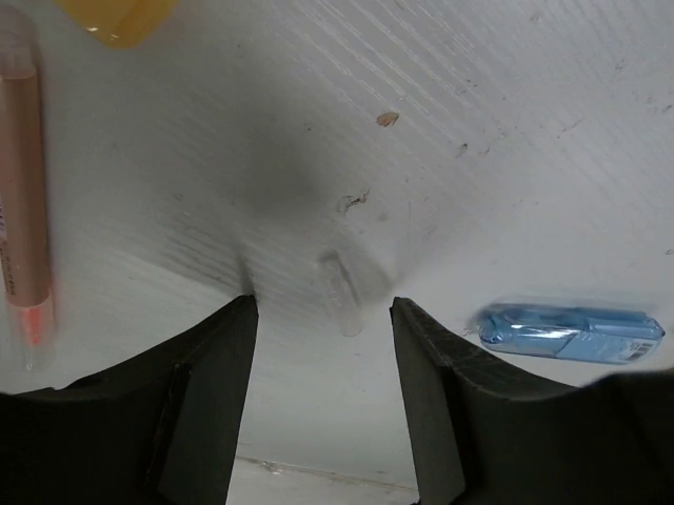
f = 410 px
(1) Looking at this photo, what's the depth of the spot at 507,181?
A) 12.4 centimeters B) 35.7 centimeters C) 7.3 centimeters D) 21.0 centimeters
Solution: A
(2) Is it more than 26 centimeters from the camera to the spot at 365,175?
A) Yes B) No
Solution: B
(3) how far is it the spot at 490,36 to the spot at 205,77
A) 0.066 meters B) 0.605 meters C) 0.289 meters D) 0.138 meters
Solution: A
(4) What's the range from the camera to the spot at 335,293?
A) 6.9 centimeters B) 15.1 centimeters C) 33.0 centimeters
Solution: B
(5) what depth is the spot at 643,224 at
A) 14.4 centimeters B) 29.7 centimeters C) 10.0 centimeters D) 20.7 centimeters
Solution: A
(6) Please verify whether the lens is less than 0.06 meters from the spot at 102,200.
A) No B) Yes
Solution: A
